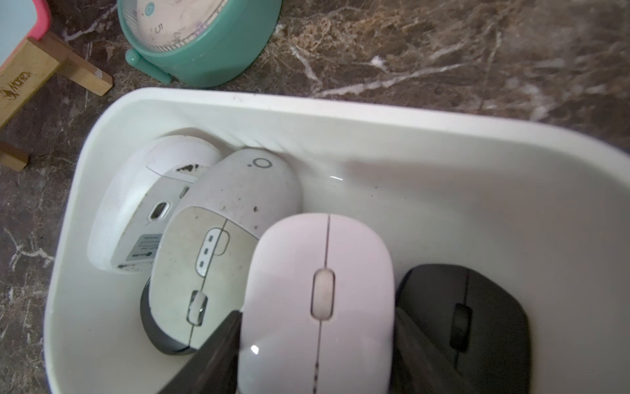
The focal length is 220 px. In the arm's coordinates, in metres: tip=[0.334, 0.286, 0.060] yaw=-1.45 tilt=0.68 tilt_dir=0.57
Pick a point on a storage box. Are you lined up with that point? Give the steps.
Storage box: at (341, 112)
Where the gripper would land if it went straight down: (313, 323)
Error right in the image ≈ 0.017 m
Error up in the image ≈ 0.076 m
Image right, in the arm's axes = (cos(yaw), sin(yaw)) = (cos(-1.45), sin(-1.45)) = (0.121, -0.993)
Image up, in the arm's axes = (-sin(yaw), cos(yaw)) = (0.993, 0.121)
Move = error right × image right + error up × image up = 0.017 × (0.121, -0.993) + 0.076 × (0.993, 0.121) = (0.078, -0.008) m
Goal = tip + move = (0.334, 0.286) + (0.078, -0.008) = (0.412, 0.278) m
Distance to move = √(0.078² + (-0.008)²) = 0.078 m
Lined up (within 0.02 m)? 0.078 ≥ 0.02, so no
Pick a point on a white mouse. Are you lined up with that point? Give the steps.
White mouse: at (321, 273)
Where the gripper would land if it went straight down: (313, 323)
Error right in the image ≈ 0.007 m
Error up in the image ≈ 0.022 m
Image right, in the arm's axes = (cos(yaw), sin(yaw)) = (cos(-1.45), sin(-1.45)) = (0.121, -0.993)
Image up, in the arm's axes = (-sin(yaw), cos(yaw)) = (0.993, 0.121)
Move = error right × image right + error up × image up = 0.007 × (0.121, -0.993) + 0.022 × (0.993, 0.121) = (0.023, -0.004) m
Goal = tip + move = (0.334, 0.286) + (0.023, -0.004) = (0.357, 0.282) m
Distance to move = √(0.023² + (-0.004)²) = 0.023 m
Lined up (within 0.02 m)? 0.023 ≥ 0.02, so no
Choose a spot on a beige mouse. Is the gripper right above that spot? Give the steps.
Beige mouse: at (219, 246)
Where the gripper would land if it went straight down: (313, 323)
Error right in the image ≈ -0.046 m
Error up in the image ≈ 0.030 m
Image right, in the arm's axes = (cos(yaw), sin(yaw)) = (cos(-1.45), sin(-1.45)) = (0.121, -0.993)
Image up, in the arm's axes = (-sin(yaw), cos(yaw)) = (0.993, 0.121)
Move = error right × image right + error up × image up = -0.046 × (0.121, -0.993) + 0.030 × (0.993, 0.121) = (0.024, 0.049) m
Goal = tip + move = (0.334, 0.286) + (0.024, 0.049) = (0.358, 0.335) m
Distance to move = √(0.024² + 0.049²) = 0.055 m
Lined up (within 0.02 m)? 0.055 ≥ 0.02, so no
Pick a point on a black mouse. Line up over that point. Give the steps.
Black mouse: at (467, 314)
Where the gripper would land if it went straight down: (313, 323)
Error right in the image ≈ 0.062 m
Error up in the image ≈ 0.005 m
Image right, in the arm's axes = (cos(yaw), sin(yaw)) = (cos(-1.45), sin(-1.45)) = (0.121, -0.993)
Image up, in the arm's axes = (-sin(yaw), cos(yaw)) = (0.993, 0.121)
Move = error right × image right + error up × image up = 0.062 × (0.121, -0.993) + 0.005 × (0.993, 0.121) = (0.012, -0.061) m
Goal = tip + move = (0.334, 0.286) + (0.012, -0.061) = (0.346, 0.225) m
Distance to move = √(0.012² + (-0.061)²) = 0.062 m
Already lined up (within 0.02 m)? 0.062 ≥ 0.02, so no
